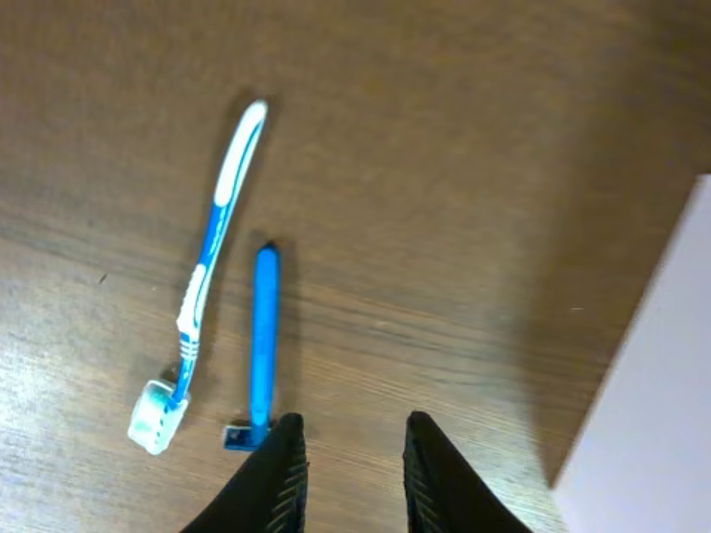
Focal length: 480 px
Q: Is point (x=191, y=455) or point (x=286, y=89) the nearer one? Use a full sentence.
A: Checking point (x=191, y=455) against point (x=286, y=89), the one with less depth is point (x=286, y=89).
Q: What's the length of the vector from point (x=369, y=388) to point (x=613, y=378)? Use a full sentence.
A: A straight line from point (x=369, y=388) to point (x=613, y=378) would be 5.0 in long.
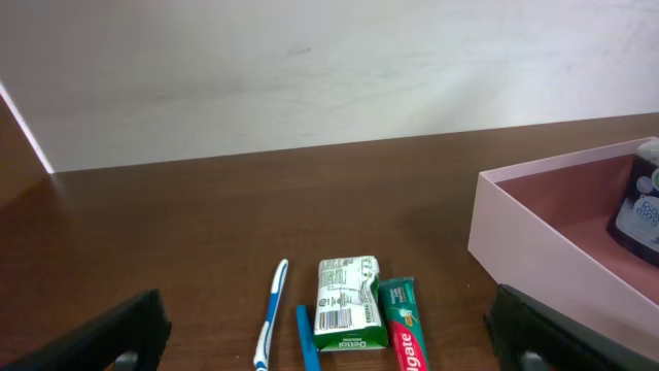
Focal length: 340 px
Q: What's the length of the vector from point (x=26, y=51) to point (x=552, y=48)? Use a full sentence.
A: A straight line from point (x=26, y=51) to point (x=552, y=48) would be 33.6 in long.
